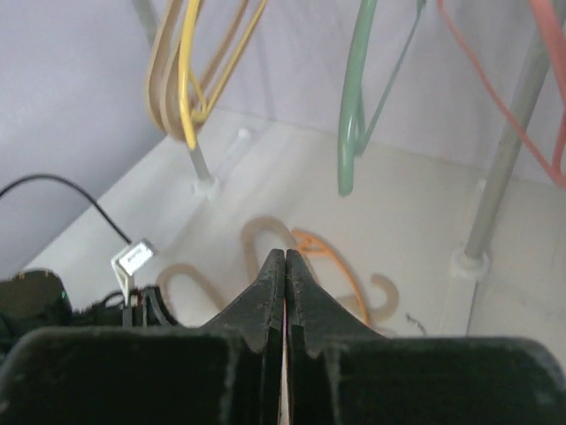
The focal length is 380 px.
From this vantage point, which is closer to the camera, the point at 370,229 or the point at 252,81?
the point at 370,229

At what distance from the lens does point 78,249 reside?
0.784 meters

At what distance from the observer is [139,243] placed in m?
0.453

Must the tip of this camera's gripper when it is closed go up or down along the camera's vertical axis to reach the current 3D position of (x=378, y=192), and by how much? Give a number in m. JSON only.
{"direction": "up", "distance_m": 0.056}

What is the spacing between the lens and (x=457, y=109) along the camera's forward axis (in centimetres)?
68.0

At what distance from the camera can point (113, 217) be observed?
0.827 m

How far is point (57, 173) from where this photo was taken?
0.863 m

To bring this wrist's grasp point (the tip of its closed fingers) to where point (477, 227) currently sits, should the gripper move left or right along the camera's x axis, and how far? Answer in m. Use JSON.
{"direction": "right", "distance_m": 0.269}

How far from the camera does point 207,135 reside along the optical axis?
953 mm

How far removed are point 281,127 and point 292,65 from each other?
6.26 inches

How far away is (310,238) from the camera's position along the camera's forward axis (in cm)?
69.3

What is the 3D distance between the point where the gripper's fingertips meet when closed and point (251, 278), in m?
0.522

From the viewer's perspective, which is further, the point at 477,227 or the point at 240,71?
the point at 240,71

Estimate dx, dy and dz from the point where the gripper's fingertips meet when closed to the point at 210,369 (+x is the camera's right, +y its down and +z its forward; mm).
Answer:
(-7, -4, -118)

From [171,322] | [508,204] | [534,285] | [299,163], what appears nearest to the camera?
[171,322]

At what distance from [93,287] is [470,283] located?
2.145 feet

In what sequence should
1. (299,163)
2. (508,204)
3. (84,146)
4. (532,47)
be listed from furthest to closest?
(84,146) > (299,163) > (508,204) > (532,47)

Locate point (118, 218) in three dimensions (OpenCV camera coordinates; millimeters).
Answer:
(-354, 12, 822)

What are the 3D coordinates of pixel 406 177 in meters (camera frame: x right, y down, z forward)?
(0.245, -0.069, 0.753)

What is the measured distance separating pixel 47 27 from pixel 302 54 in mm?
508

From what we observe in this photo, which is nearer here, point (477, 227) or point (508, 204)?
point (477, 227)

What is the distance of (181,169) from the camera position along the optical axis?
890 mm

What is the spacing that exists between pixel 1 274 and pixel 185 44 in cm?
75.9

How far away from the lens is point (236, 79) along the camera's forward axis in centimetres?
93.0

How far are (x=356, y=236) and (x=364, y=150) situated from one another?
0.761 feet

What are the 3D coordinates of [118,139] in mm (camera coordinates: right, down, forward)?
(-417, -184, 968)

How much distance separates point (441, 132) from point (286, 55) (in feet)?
1.156
